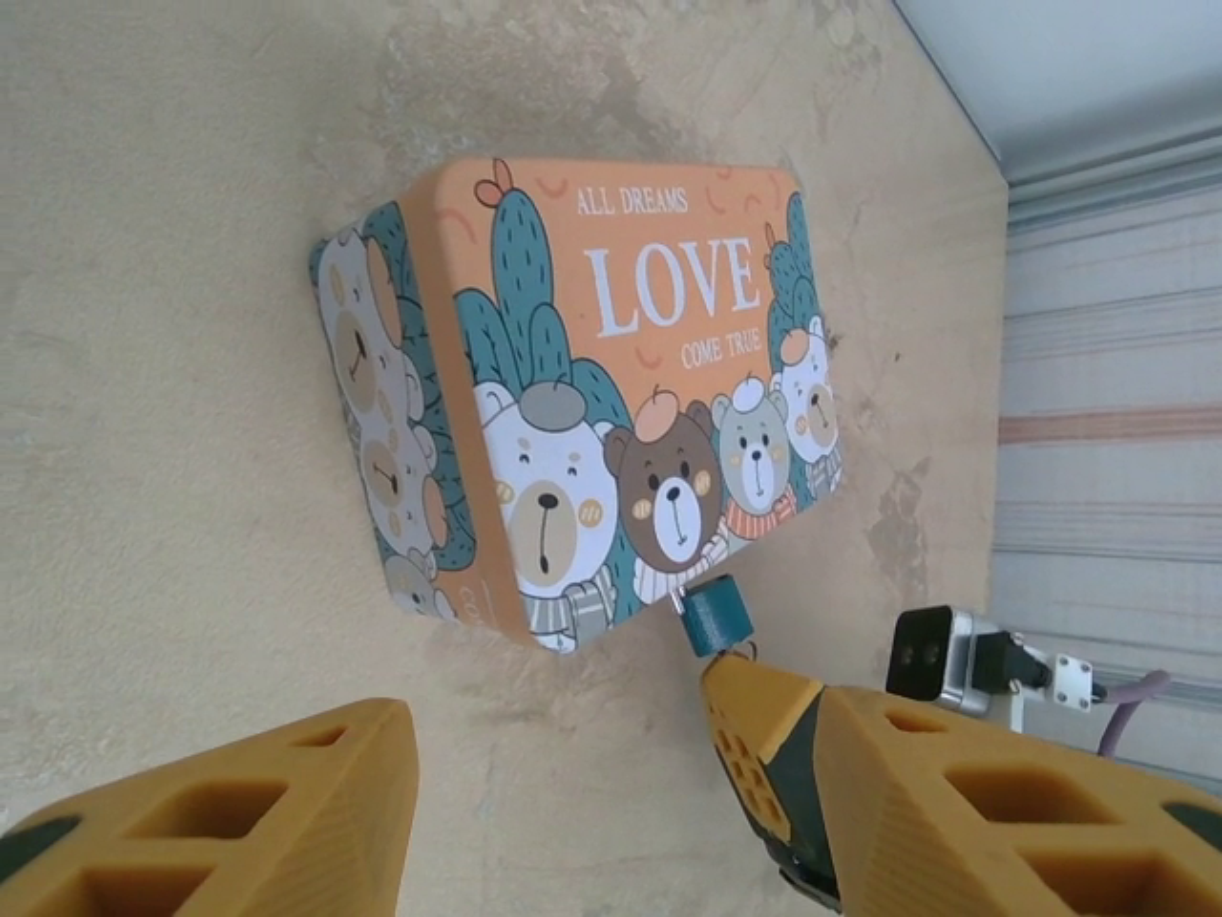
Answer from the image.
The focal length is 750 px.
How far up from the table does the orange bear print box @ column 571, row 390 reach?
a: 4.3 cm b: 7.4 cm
b: 7.4 cm
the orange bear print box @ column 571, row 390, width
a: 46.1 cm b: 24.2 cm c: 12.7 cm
c: 12.7 cm
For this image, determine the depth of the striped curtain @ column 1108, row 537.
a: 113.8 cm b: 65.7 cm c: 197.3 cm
b: 65.7 cm
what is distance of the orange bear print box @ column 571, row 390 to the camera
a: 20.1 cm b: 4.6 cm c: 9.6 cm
a: 20.1 cm
